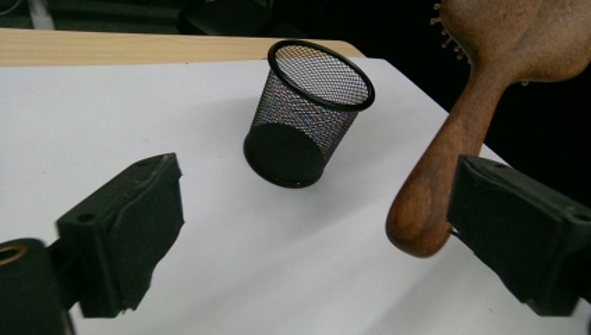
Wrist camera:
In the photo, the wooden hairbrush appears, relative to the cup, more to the right.
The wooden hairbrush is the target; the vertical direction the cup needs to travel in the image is up.
